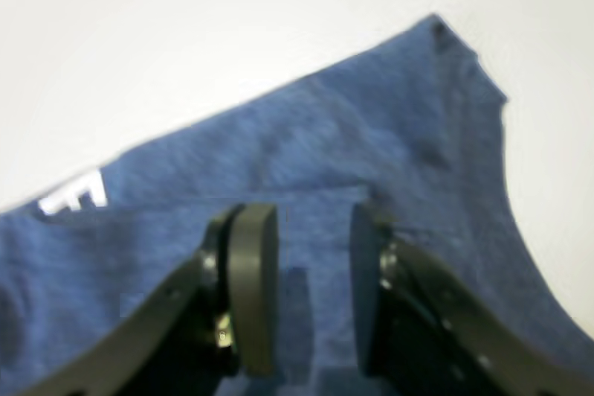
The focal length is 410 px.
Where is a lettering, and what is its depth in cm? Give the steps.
Pixel: (73, 193)
Edges: (38, 201), (104, 187)
Apparent size = sqrt((104 - 38)^2 + (201 - 187)^2) = 67 px
Real size ≈ 2.9 cm
Distance = focal length * real size / apparent size = 410 * 2.9 / 67 = 17.7 cm
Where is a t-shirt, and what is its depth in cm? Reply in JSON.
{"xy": [379, 133], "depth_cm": 16.7}
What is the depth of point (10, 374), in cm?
16.7
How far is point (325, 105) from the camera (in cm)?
16.9
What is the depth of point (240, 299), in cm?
8.6
